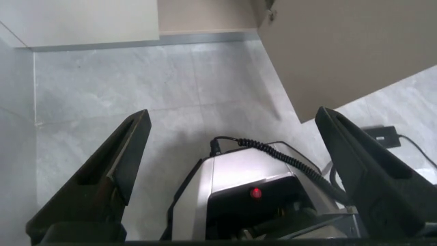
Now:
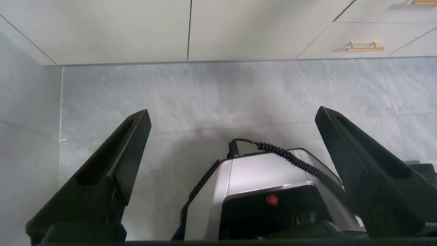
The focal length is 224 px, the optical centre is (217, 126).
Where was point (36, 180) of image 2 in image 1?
[13, 160]
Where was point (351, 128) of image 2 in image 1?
on the gripper
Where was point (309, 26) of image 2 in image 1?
out of view
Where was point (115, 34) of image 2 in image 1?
[85, 9]
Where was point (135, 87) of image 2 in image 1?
[110, 69]
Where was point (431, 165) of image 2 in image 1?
[393, 127]
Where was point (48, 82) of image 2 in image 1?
[20, 65]
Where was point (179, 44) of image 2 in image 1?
[150, 21]
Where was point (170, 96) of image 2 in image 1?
[146, 77]
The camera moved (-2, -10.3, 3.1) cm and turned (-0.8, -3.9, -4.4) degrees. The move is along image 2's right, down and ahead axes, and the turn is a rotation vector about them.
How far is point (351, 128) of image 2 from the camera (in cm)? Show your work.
Match in image 1: it moves with the camera, so can't triangulate
Depth by eye ≈ 14.3 cm
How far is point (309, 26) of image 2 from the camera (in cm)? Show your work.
Match in image 1: out of view, so can't triangulate
Depth by eye ≈ 62.7 cm
